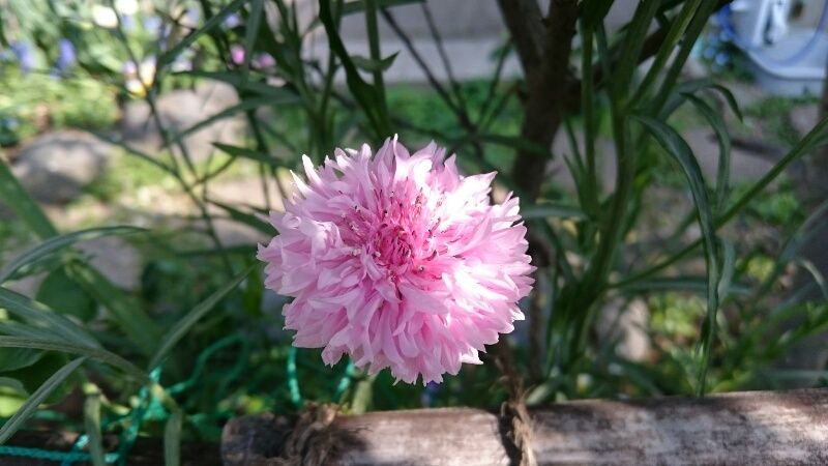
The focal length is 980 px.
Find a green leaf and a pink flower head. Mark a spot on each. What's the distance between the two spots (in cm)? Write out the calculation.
Green leaf: at (705, 224), depth ≈ 19.9 cm
Pink flower head: at (398, 262), depth ≈ 18.2 cm
Gap in the image plane ≈ 6.2 cm
Depth gap = 19.9 − 18.2 = 1.7 cm
Total distance = √(gap in the image plane² + depth gap²) = √(6.2² + 1.7²) = 6.4 cm
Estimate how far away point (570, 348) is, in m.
0.275
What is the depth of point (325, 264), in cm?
17.8
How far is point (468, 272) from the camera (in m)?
0.181
